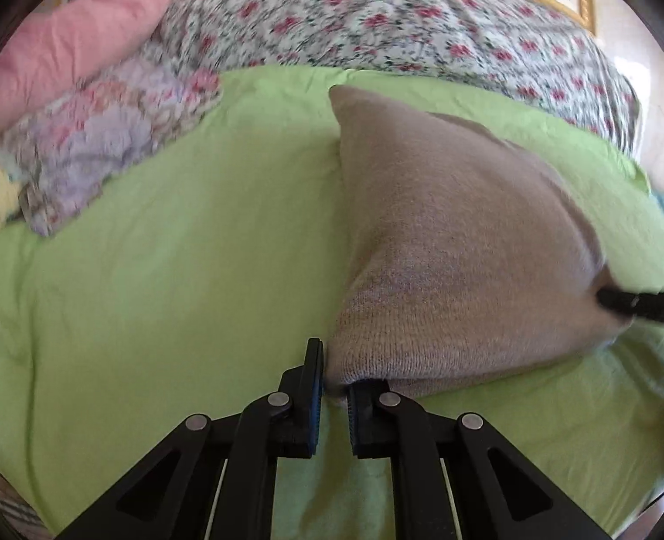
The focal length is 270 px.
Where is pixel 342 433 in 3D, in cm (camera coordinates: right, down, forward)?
(0.4, 7.1, 10.1)

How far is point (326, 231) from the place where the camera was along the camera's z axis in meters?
0.197

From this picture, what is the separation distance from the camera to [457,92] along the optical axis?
433 millimetres

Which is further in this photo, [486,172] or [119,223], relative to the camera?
[119,223]

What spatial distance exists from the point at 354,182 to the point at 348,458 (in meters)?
0.156

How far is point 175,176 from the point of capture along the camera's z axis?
11.71 inches

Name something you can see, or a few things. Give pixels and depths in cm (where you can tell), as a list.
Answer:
- beige knit garment [447, 247]: 11.6 cm
- patterned lilac cloth [111, 138]
- floral bedspread [382, 29]
- pink quilt [68, 42]
- green sheet [164, 269]: 17.7 cm

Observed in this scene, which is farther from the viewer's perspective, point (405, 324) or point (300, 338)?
point (300, 338)

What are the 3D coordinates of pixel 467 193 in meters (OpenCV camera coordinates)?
(0.078, -0.045, 0.137)

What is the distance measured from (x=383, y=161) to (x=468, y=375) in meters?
0.131

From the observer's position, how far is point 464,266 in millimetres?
112

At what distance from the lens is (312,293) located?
155mm

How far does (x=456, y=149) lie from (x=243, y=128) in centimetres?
36.7

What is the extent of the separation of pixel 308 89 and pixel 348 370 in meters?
0.536

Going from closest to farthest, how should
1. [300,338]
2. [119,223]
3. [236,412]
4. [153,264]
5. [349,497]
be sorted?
1. [349,497]
2. [236,412]
3. [300,338]
4. [153,264]
5. [119,223]

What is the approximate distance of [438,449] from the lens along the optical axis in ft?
0.203

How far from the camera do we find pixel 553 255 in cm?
11.5

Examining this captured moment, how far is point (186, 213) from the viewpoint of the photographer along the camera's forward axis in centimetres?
23.0
